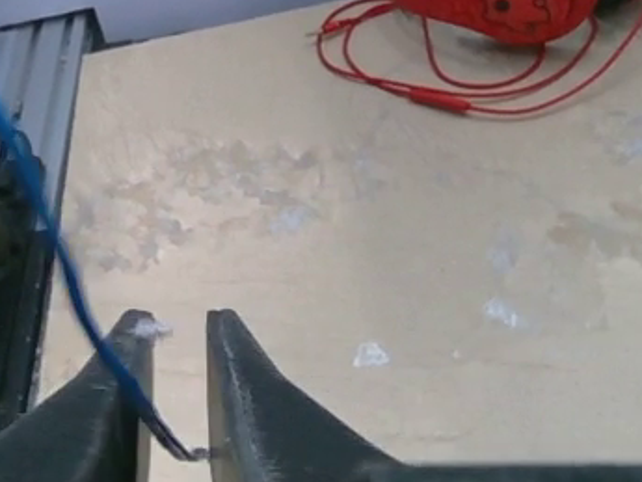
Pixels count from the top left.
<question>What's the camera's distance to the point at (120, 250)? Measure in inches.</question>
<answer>Around 19.3 in</answer>
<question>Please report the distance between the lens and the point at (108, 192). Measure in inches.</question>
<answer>Around 20.9 in</answer>
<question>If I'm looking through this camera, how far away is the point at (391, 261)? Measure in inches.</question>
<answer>Around 18.1 in</answer>
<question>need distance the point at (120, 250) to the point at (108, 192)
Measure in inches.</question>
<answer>Around 2.3 in</answer>
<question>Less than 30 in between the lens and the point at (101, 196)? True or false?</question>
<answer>True</answer>
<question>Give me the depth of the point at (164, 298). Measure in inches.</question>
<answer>Around 18.1 in</answer>
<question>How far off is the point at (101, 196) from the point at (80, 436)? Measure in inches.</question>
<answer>Around 18.2 in</answer>
